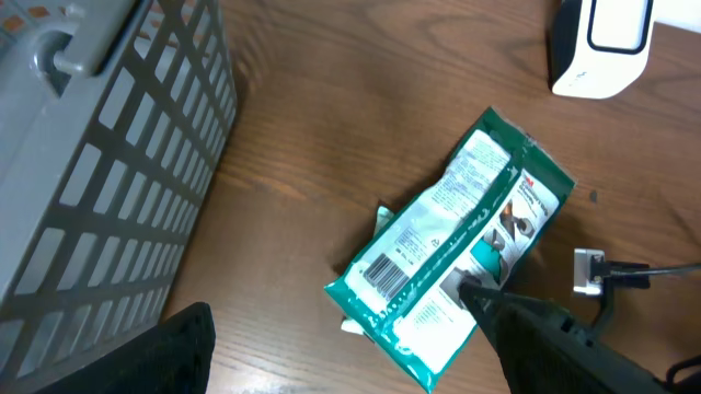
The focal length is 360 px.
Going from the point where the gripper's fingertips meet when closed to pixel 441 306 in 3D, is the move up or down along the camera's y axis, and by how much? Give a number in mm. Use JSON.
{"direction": "down", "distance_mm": 73}

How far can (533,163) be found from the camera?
1.343 feet

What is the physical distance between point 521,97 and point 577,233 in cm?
17.9

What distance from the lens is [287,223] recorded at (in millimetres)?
386

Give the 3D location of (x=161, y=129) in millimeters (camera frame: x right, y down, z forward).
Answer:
(-110, -39, 203)

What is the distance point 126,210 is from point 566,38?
1.577 feet

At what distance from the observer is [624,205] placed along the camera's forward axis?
0.431 m

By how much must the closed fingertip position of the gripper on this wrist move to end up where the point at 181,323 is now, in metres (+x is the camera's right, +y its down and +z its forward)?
(-0.040, -0.004, -0.012)

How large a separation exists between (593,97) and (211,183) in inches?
18.87

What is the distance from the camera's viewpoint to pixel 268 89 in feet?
1.355

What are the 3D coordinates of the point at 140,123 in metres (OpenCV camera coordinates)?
(-0.107, -0.038, 0.178)

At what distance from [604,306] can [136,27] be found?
15.01 inches

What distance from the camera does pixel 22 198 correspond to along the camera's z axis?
0.124 metres

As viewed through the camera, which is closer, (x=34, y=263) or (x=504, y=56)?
(x=34, y=263)

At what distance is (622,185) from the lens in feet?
1.432

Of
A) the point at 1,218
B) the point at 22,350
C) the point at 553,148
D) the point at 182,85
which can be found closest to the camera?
the point at 1,218

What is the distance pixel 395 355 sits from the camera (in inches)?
13.15

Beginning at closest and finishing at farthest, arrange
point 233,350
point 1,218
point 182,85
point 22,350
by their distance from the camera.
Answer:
point 1,218 → point 22,350 → point 182,85 → point 233,350

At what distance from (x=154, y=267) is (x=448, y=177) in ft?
0.939

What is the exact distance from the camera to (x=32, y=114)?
1.163 feet

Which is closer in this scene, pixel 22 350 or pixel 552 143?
pixel 22 350

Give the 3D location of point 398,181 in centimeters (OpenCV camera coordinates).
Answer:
(5.1, -1.9, 40.7)

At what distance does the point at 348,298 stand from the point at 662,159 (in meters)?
0.439

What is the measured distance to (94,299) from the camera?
0.612ft

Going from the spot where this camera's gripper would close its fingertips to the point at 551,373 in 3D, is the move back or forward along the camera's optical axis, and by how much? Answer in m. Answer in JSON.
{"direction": "back", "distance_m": 0.024}

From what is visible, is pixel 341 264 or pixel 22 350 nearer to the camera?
pixel 22 350

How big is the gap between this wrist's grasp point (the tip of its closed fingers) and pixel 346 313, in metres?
0.292
